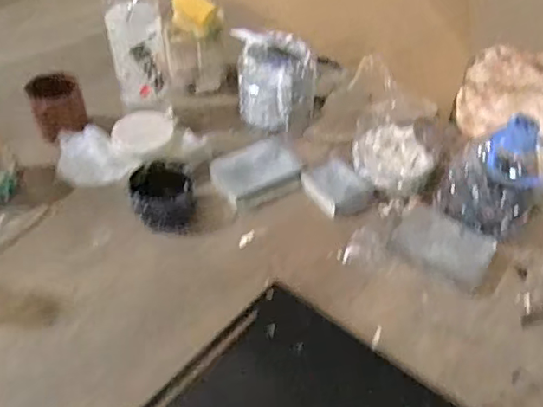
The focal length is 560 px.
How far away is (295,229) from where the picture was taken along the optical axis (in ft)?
2.096

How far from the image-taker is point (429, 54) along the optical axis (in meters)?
0.813

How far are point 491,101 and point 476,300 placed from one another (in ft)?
0.972

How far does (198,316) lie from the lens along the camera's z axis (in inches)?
22.03

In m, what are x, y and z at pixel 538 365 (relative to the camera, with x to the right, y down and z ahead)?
(0.252, 0.153, 0.521)

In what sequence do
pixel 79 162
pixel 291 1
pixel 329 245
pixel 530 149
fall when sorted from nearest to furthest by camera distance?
pixel 530 149 < pixel 329 245 < pixel 79 162 < pixel 291 1

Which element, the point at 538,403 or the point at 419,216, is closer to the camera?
the point at 538,403

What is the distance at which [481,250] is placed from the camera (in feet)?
1.923

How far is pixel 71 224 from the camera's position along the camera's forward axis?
642 millimetres

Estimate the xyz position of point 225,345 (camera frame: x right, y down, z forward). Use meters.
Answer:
(-0.042, 0.132, 0.521)

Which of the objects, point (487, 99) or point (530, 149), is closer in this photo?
point (530, 149)

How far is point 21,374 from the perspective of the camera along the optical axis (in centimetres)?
51.7

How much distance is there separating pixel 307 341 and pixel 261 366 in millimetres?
49

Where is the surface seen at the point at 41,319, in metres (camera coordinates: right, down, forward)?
(-0.226, 0.114, 0.559)

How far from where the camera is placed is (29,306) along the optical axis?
0.571 meters

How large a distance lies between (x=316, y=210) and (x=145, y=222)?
196 mm

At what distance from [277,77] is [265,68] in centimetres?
1.9

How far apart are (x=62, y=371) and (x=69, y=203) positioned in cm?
21.7

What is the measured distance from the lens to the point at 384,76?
2.671 feet

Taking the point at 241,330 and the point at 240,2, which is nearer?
the point at 241,330

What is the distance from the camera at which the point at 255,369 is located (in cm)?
51.3

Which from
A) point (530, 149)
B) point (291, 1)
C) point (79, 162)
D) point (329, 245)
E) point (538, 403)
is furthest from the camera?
point (291, 1)

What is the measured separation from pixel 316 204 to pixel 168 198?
171 mm
